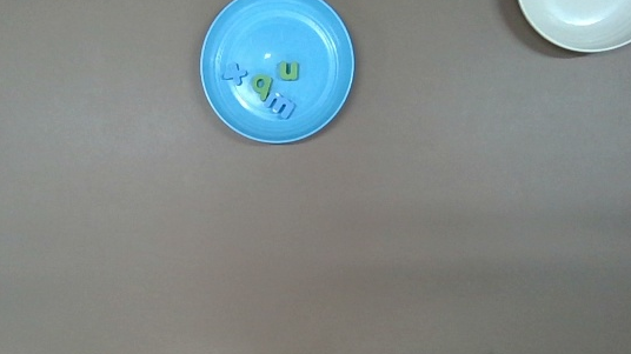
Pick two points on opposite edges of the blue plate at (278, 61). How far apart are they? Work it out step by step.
Physical size: about 20.0 cm
Opposite edges: (200, 64), (353, 64)
Size in pixels = 353 - 200 = 153 px
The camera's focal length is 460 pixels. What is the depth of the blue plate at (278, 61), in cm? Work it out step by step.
Distance = focal length * physical size / size in pixels = 460 * 20.0 / 153 = 60.1 cm
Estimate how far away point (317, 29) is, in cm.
59.5
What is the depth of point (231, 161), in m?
0.634
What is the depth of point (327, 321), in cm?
65.6
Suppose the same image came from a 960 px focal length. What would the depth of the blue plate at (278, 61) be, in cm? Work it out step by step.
Distance = focal length * physical size / size in pixels = 960 * 20.0 / 153 = 125.5 cm
